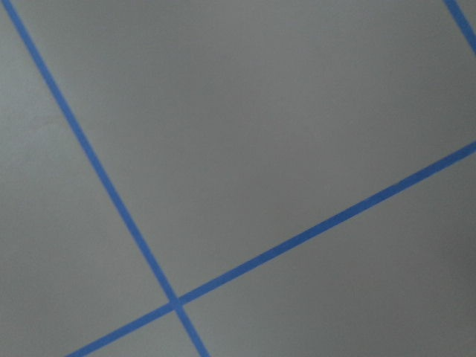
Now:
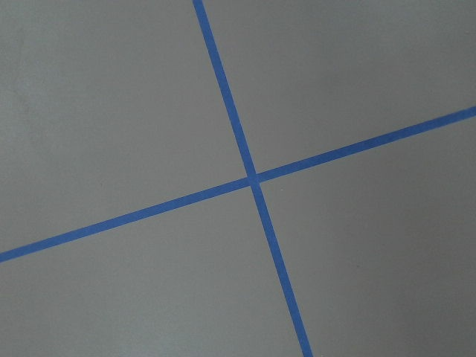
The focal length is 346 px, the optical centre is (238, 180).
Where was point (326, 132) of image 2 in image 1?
[234, 246]
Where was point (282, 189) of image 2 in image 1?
[204, 308]
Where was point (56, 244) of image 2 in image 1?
out of view
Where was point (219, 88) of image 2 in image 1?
[126, 223]
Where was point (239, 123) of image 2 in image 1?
[151, 253]
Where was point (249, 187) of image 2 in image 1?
[174, 312]
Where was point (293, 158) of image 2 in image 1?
[208, 277]
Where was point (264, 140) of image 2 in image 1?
[178, 265]
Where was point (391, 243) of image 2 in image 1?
[320, 342]
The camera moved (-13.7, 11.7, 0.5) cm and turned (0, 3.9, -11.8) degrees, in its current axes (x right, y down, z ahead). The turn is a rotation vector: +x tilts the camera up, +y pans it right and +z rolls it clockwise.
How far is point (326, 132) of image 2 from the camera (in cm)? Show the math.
Same point in image 1: (234, 246)
Lens distortion: small
Without the rotation = (234, 246) rotated by (0, -3.9, 11.8) degrees = (197, 242)
Parallax in x = 197 - 326 = -129 px
Pixels from centre = 197 - 238 = -41 px
Depth = (focal length · move right - pixels from centre · move ahead) / parallax = (346 · (-13.7) - (-41) · 0.5) / (-129) = (-4740.2 - (-20.5)) / (-129) = -4719.7 / (-129) = 36.6 cm
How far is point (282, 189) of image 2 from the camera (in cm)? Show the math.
Same point in image 1: (204, 308)
Lens distortion: small
Without the rotation = (204, 308) rotated by (0, -3.9, 11.8) degrees = (154, 297)
Parallax in x = 154 - 282 = -128 px
Pixels from centre = 154 - 238 = -84 px
Depth = (focal length · move right - pixels from centre · move ahead) / parallax = (346 · (-13.7) - (-84) · 0.5) / (-128) = (-4740.2 - (-42)) / (-128) = -4698.2 / (-128) = 36.7 cm
